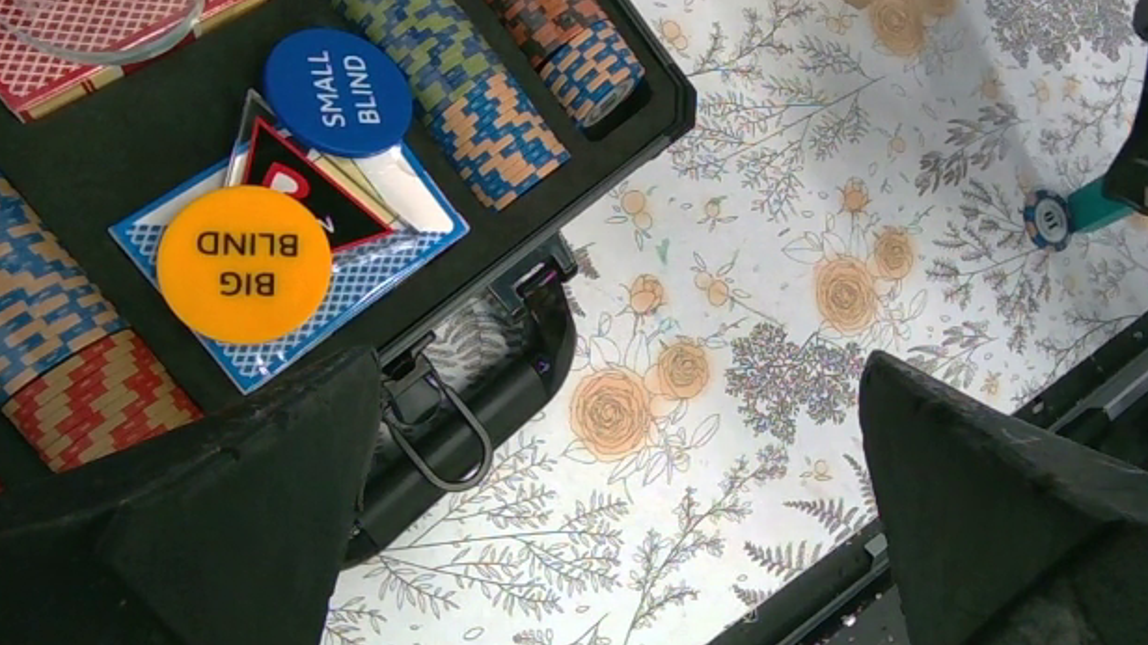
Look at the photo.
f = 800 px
**Test: the blue disc near <338, 90> width greater than 0.08 m? Answer yes or no.**
No

**Find the distance between the blue disc near <338, 90> and the camera. I need it in metres. Reply in plain English.**
0.267 m or so.

**What's the yellow disc near <245, 243>'s width in metres? Reply in plain English.**
Best guess: 0.048 m.

